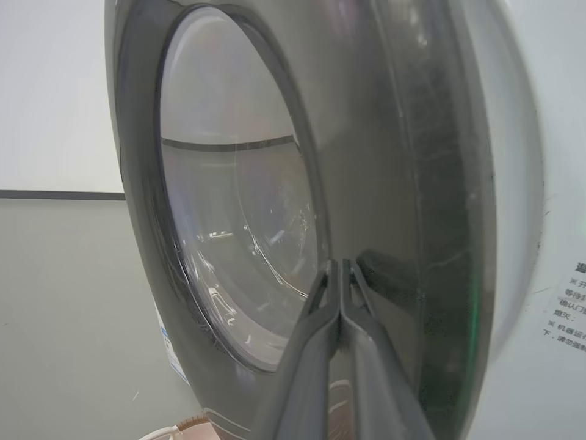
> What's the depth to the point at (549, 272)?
The camera is 140 mm from the point at (549, 272).
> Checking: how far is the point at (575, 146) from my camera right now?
117 mm.
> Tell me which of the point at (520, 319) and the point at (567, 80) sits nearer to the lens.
The point at (567, 80) is nearer the lens.
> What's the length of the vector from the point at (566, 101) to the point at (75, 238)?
About 1434 mm.
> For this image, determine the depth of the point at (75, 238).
1199 mm.
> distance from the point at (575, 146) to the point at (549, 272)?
Straight line: 65 mm.
